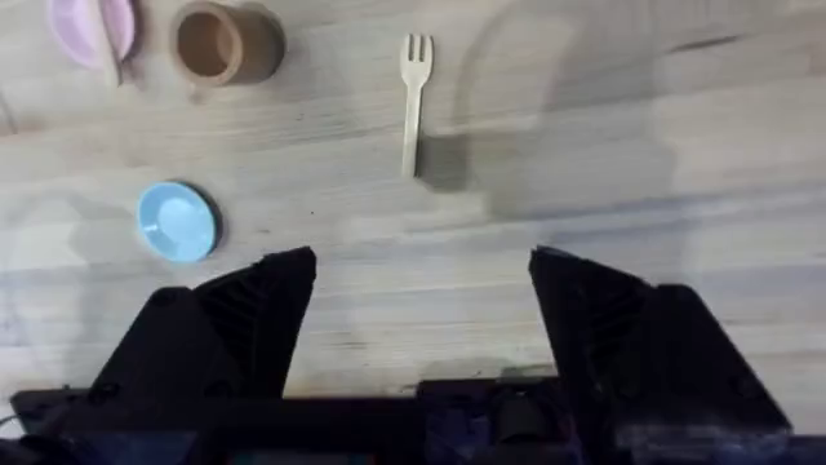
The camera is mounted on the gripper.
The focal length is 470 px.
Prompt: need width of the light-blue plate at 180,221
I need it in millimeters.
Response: 82 mm

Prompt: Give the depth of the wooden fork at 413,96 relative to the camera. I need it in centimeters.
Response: 37.7 cm

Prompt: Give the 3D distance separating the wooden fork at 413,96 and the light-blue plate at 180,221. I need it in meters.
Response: 0.255 m

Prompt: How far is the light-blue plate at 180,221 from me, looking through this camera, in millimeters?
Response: 449 mm

